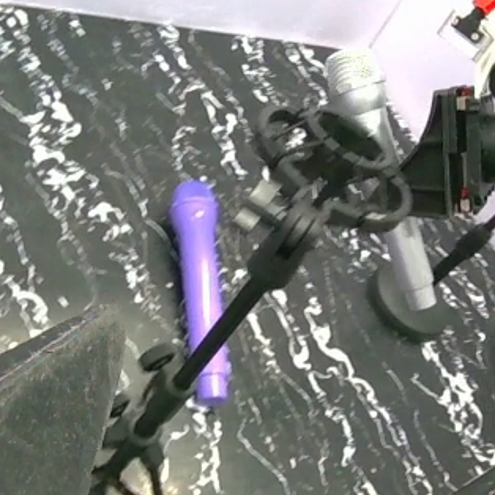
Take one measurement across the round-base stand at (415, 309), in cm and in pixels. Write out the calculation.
Actual size ≈ 11.0 cm
Edges: (367, 285), (447, 325)
Size in pixels = √((447 - 367)² + (325 - 285)²) = 89 px
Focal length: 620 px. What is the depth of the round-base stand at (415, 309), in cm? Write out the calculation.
Depth = focal length × actual size / size in pixels = 620 × 11.0 / 89 = 76.6 cm
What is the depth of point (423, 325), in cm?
72.7
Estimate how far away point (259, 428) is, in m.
0.552
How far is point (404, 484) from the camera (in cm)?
59.3
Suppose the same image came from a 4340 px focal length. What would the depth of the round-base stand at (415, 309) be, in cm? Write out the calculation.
Depth = focal length × actual size / size in pixels = 4340 × 11.0 / 89 = 536.4 cm
